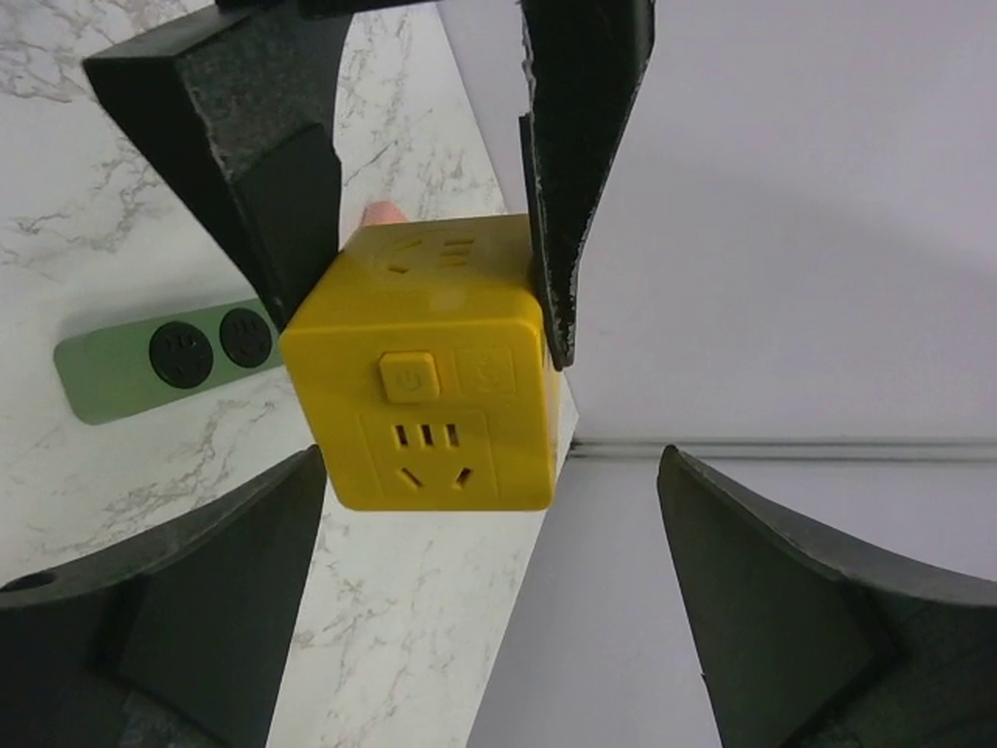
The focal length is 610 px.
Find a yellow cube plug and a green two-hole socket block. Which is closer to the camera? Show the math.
Yellow cube plug: pixel (416, 357), depth ~ 13.2 cm
Green two-hole socket block: pixel (136, 366), depth ~ 30.9 cm
Depths: 13.2 < 30.9
Closer: yellow cube plug
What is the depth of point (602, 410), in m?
0.949
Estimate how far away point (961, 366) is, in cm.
70.8
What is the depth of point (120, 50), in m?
0.117
